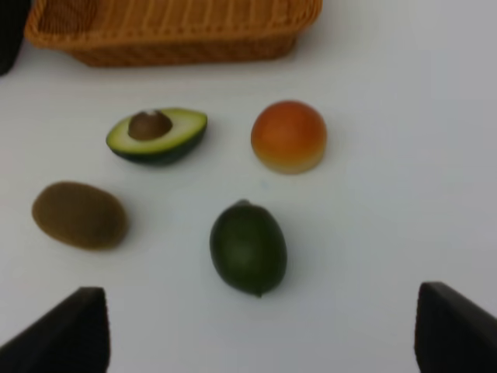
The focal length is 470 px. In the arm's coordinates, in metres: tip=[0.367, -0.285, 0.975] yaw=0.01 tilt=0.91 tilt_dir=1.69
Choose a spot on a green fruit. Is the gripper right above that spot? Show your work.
Green fruit: at (247, 240)
Where the gripper would land: below the image
Error right in the image ~ -0.023 m
Error up in the image ~ 0.094 m
Image right, in the arm's axes = (cos(yaw), sin(yaw)) = (cos(0.01), sin(0.01)) = (1.000, 0.010)
Image up, in the arm's axes = (-sin(yaw), cos(yaw)) = (-0.010, 1.000)
Move = error right * image right + error up * image up = -0.023 * (1.000, 0.010) + 0.094 * (-0.010, 1.000) = (-0.024, 0.094) m
New position = tip + move = (0.367, -0.285) + (-0.024, 0.094) = (0.343, -0.191) m
Distance to move = sqrt((-0.024)**2 + 0.094**2) = 0.097 m
Lined up (within 0.02 m)? 0.097 >= 0.02, so no
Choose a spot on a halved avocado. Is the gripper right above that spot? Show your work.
Halved avocado: at (176, 128)
Where the gripper would land: below the image
Error right in the image ~ -0.088 m
Error up in the image ~ 0.215 m
Image right, in the arm's axes = (cos(yaw), sin(yaw)) = (cos(0.01), sin(0.01)) = (1.000, 0.010)
Image up, in the arm's axes = (-sin(yaw), cos(yaw)) = (-0.010, 1.000)
Move = error right * image right + error up * image up = -0.088 * (1.000, 0.010) + 0.215 * (-0.010, 1.000) = (-0.090, 0.214) m
New position = tip + move = (0.367, -0.285) + (-0.090, 0.214) = (0.277, -0.071) m
Distance to move = sqrt((-0.090)**2 + 0.214**2) = 0.232 m
Lined up (within 0.02 m)? 0.232 >= 0.02, so no
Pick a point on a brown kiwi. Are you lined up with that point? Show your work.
Brown kiwi: at (78, 214)
Where the gripper would land: below the image
Error right in the image ~ -0.156 m
Error up in the image ~ 0.130 m
Image right, in the arm's axes = (cos(yaw), sin(yaw)) = (cos(0.01), sin(0.01)) = (1.000, 0.010)
Image up, in the arm's axes = (-sin(yaw), cos(yaw)) = (-0.010, 1.000)
Move = error right * image right + error up * image up = -0.156 * (1.000, 0.010) + 0.130 * (-0.010, 1.000) = (-0.157, 0.128) m
New position = tip + move = (0.367, -0.285) + (-0.157, 0.128) = (0.210, -0.157) m
Distance to move = sqrt((-0.157)**2 + 0.128**2) = 0.203 m
Lined up (within 0.02 m)? 0.203 >= 0.02, so no
